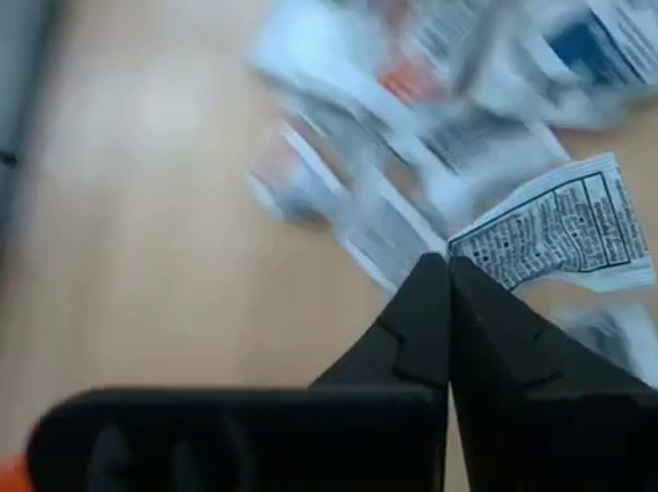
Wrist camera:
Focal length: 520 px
- Looking at the small packet located at column 298, row 190, how wide is it, in mm? Just the number.
= 32
